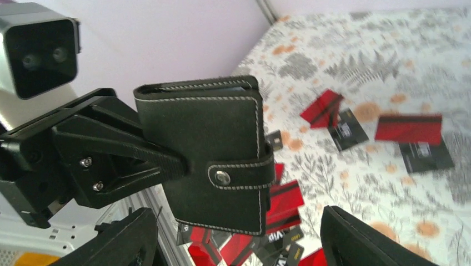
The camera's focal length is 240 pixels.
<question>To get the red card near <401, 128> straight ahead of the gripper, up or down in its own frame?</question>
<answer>down</answer>
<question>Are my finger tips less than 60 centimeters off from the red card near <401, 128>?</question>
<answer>yes</answer>
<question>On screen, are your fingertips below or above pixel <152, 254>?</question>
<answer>above</answer>
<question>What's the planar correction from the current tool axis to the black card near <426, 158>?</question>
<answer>right 27.0 centimeters / down 10.7 centimeters</answer>
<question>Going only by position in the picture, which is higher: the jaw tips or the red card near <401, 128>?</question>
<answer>the red card near <401, 128></answer>
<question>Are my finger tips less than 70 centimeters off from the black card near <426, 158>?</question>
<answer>yes</answer>
